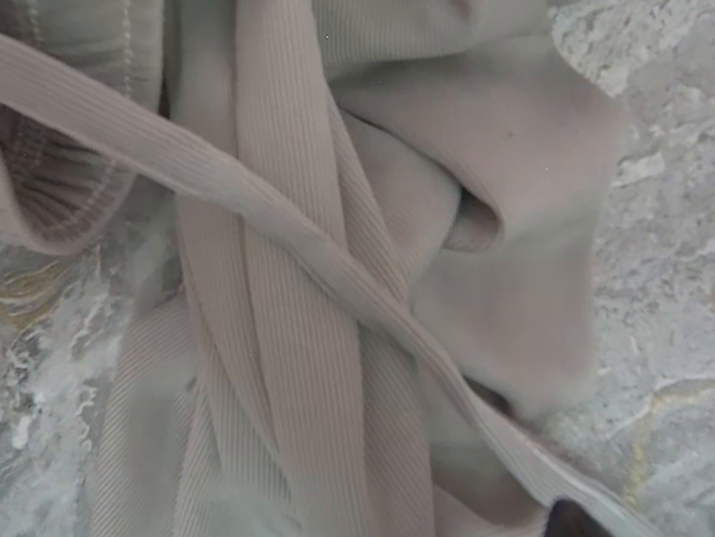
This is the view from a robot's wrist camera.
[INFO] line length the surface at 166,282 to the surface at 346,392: 60 mm.
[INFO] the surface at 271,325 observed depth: 119 mm.
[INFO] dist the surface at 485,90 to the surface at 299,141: 48 mm.
